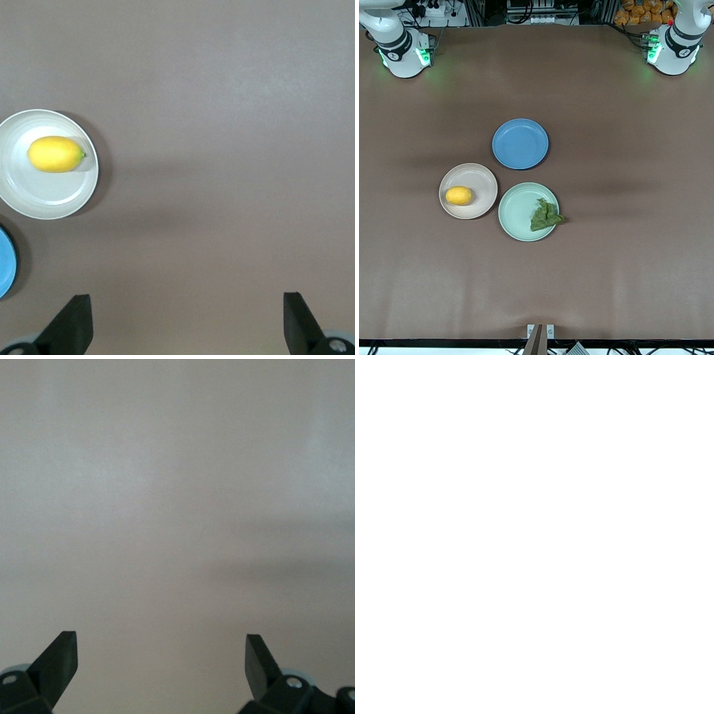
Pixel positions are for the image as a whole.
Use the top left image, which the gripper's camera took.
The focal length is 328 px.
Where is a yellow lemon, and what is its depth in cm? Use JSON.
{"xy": [56, 154], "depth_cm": 53.0}
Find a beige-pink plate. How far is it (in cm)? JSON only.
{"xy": [44, 196], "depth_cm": 60.9}
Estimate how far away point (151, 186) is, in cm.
61.0
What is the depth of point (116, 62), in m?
0.570
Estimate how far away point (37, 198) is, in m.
0.609
